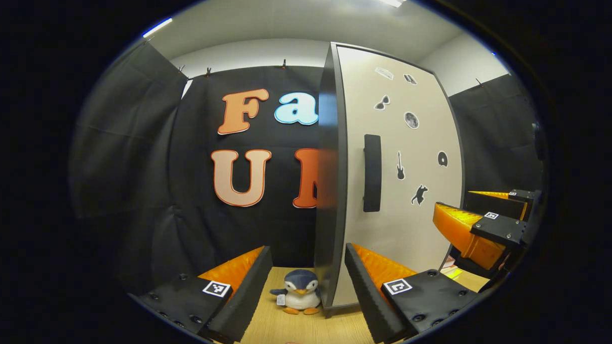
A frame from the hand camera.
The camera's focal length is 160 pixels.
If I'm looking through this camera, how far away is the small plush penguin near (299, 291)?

322 mm

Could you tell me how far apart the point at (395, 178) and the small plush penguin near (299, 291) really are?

406 mm

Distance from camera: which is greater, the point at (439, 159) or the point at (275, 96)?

the point at (275, 96)

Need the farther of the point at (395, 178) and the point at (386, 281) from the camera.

the point at (395, 178)

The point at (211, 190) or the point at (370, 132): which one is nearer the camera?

the point at (370, 132)

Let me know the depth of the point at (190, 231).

697 mm

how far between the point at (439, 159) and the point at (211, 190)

915 mm

